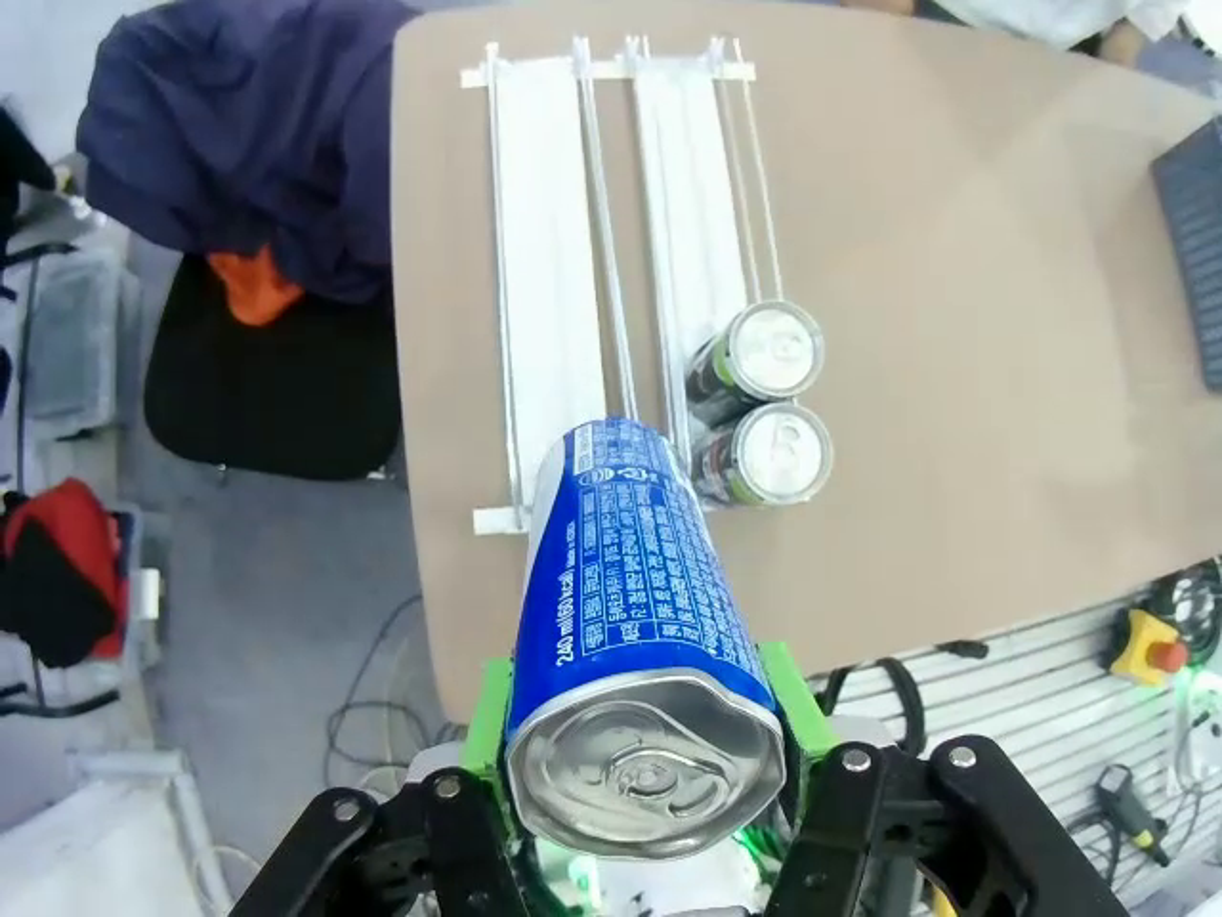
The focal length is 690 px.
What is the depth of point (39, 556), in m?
1.043
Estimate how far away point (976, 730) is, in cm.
65.6
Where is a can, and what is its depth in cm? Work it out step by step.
Position in the image: (766, 459)
Endpoints: (762, 407), (762, 505)
Apparent size = 505 − 407 = 98 px
True size ≈ 5.2 cm
Distance = focal length × true size ÷ apparent size = 690 × 5.2 ÷ 98 = 36.6 cm
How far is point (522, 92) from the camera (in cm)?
50.9
